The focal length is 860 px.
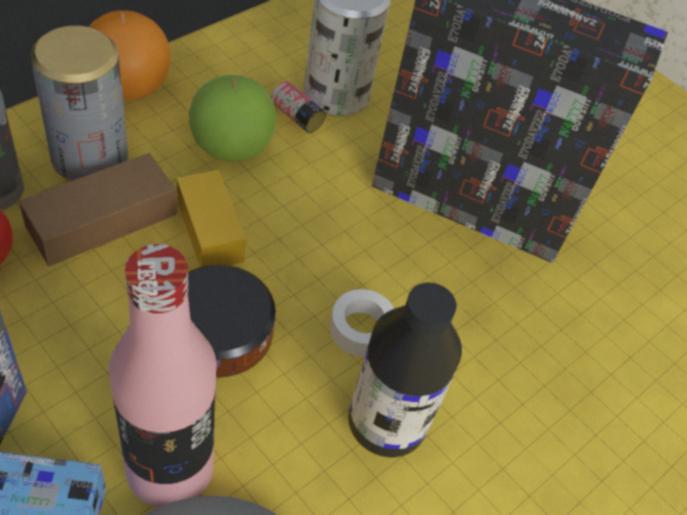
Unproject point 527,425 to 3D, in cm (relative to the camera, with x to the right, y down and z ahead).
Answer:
(13.8, 12.7, 65.3)

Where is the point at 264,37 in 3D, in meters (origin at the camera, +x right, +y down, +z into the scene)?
(-0.082, -0.228, 0.889)

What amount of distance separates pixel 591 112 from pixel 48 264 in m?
0.43

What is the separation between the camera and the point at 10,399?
1.921 feet

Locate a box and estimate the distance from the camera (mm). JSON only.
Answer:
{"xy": [512, 112], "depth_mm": 657}

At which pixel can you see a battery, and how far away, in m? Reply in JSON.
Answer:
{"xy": [299, 106], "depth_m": 0.798}

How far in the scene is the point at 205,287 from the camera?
0.65m

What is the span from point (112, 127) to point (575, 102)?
364 millimetres

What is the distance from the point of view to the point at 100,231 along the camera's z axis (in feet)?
2.25

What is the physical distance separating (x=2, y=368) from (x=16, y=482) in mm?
75

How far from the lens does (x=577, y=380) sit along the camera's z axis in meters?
0.68

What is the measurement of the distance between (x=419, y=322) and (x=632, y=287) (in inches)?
12.32

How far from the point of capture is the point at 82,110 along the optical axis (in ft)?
2.19

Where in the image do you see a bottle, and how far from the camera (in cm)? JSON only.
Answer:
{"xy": [406, 372], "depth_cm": 53.4}

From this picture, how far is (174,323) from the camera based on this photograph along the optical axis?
43.1cm

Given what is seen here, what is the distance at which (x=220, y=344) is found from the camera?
0.62 m

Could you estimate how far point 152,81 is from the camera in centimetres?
77.7
